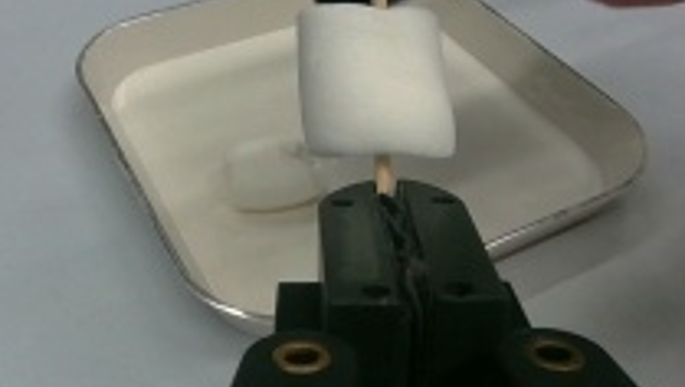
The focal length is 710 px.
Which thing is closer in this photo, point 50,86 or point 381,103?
point 381,103

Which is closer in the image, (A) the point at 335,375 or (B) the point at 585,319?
(A) the point at 335,375

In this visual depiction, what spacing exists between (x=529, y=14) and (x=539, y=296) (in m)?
0.153

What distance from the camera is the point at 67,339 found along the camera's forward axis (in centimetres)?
18.2

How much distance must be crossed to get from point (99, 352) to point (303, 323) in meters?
0.114

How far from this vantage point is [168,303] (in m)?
0.193

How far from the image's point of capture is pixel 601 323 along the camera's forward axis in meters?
0.196

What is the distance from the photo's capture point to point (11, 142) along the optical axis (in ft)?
0.775

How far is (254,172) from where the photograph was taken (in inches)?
8.18

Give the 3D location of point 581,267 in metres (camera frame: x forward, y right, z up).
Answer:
(0.210, 0.070, -0.022)

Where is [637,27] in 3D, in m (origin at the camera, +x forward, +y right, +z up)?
(0.306, 0.124, 0.070)

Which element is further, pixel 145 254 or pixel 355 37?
pixel 145 254

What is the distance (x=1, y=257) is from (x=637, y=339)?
0.589 ft

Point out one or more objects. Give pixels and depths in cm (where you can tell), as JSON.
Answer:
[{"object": "thin wooden skewer", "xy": [378, 172]}, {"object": "marshmallow", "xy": [375, 80], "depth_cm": 9.1}]

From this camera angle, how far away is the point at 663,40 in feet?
0.985

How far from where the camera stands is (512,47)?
0.864 feet

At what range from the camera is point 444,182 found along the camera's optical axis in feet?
0.758

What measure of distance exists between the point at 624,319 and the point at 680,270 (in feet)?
0.094
